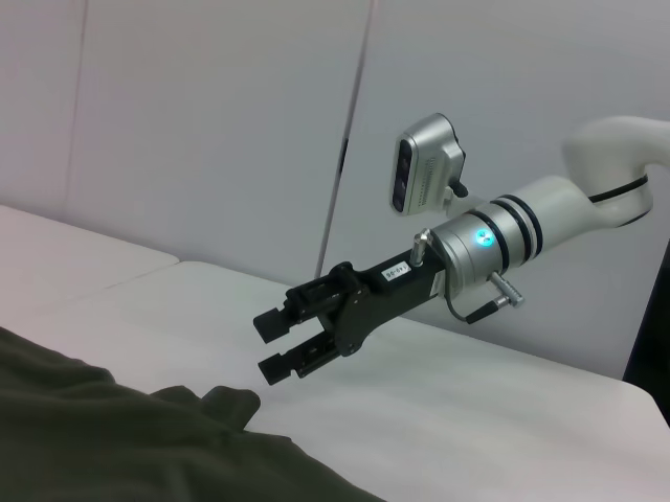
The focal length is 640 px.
Query: How distant is the spot at pixel [470, 228] from the spot at pixel [175, 385]?
a. 268 mm
b. 65 mm
c. 167 mm
d. 104 mm
Result: a
Query: Which is further off, the spot at pixel [470, 228] or the wall @ [210, 126]?
a. the wall @ [210, 126]
b. the spot at pixel [470, 228]
Result: a
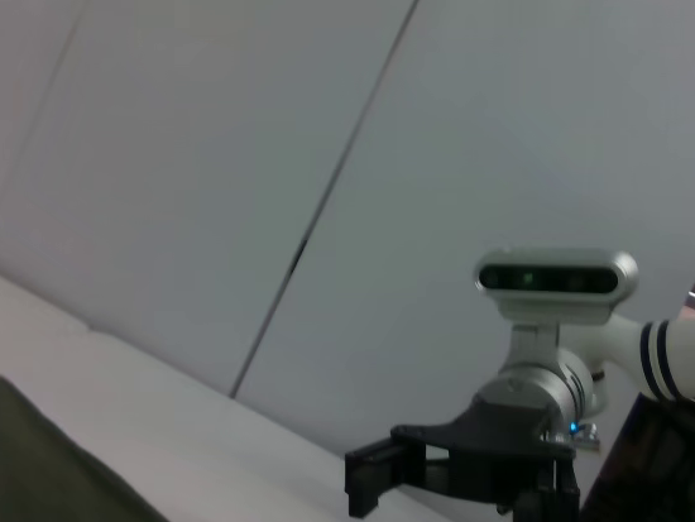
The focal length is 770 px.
Query: How distant is the shirt @ [20, 477] from the spot at pixel [247, 401]?
a. 1002 mm
b. 678 mm
c. 459 mm
Result: c
Query: Which is further off, the shirt @ [20, 477] or the spot at pixel [389, 144]?
a. the shirt @ [20, 477]
b. the spot at pixel [389, 144]
Result: b
